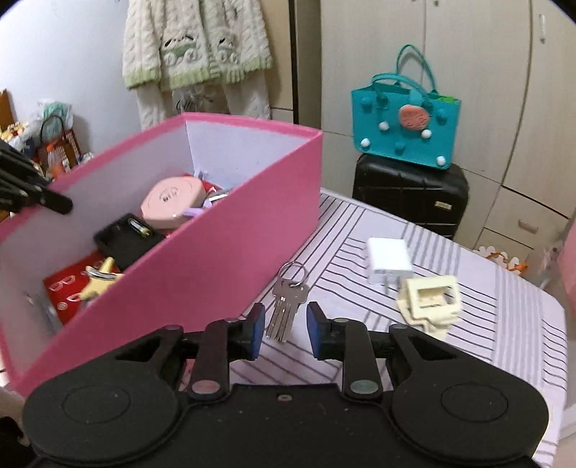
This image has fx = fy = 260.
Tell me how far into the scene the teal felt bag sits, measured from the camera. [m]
0.645 m.
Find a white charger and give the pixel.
(389, 257)
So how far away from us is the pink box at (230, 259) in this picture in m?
0.178 m.
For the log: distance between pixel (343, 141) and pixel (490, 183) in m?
0.579 m.
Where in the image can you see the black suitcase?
(410, 194)
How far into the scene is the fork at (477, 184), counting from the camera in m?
Not visible.
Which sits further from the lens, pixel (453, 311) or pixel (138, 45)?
Pixel (138, 45).
